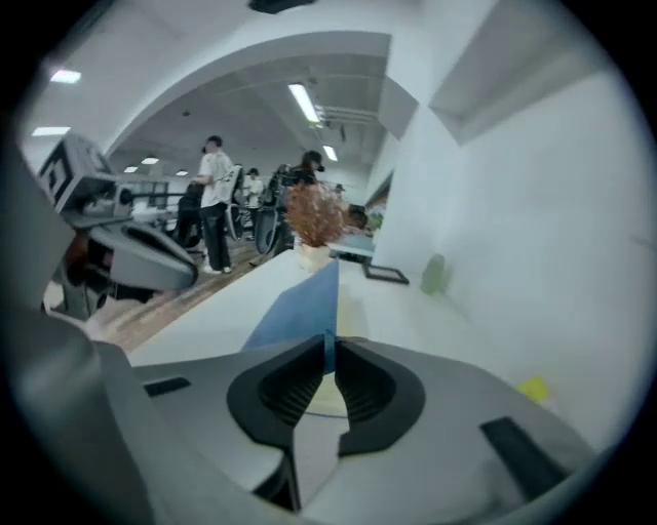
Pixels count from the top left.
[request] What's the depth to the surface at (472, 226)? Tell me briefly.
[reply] The z-distance from the camera to the surface at (472, 226) is 35.6 cm.
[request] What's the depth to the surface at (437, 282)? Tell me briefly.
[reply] The z-distance from the camera to the surface at (437, 282) is 43.2 cm.
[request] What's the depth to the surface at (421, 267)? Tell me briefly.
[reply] The z-distance from the camera to the surface at (421, 267) is 56.8 cm.
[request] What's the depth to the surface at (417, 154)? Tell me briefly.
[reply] The z-distance from the camera to the surface at (417, 154) is 47.0 cm.
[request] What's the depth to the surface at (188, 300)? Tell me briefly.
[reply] The z-distance from the camera to the surface at (188, 300) is 116.6 cm.
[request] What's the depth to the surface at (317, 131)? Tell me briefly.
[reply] The z-distance from the camera to the surface at (317, 131) is 303.0 cm.
